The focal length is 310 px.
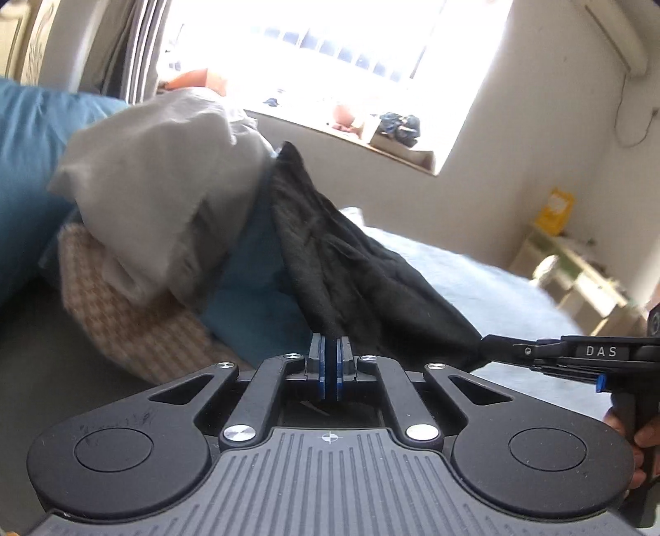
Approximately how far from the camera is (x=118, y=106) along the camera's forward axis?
366 millimetres

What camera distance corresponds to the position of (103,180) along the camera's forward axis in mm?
181

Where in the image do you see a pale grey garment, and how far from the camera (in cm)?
(165, 198), 21.1 cm

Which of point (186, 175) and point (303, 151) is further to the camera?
point (303, 151)

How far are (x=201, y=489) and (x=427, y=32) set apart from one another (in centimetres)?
202.1

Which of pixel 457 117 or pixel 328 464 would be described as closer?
pixel 328 464

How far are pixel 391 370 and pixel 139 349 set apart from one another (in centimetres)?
21.2

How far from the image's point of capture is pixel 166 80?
39.97 inches

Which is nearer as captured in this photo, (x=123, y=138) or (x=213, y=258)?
(x=123, y=138)

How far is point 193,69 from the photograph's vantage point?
109.7 centimetres

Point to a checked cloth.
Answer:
(136, 330)

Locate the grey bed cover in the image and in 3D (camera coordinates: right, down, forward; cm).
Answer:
[474,280], at (34.6, 2.8, 71.1)

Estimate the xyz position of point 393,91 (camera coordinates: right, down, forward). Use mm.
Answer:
(327, -1043, 1542)

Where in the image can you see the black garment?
(351,272)

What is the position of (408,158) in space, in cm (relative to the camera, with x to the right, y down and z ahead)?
(34.9, -54.8, 139.5)

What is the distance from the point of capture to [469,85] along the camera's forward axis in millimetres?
1205

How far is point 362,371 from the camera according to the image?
0.104 m

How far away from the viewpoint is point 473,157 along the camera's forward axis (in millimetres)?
1327

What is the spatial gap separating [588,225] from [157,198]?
6.706 ft

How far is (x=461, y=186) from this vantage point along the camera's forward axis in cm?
138.5

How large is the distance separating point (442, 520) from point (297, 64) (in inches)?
72.15
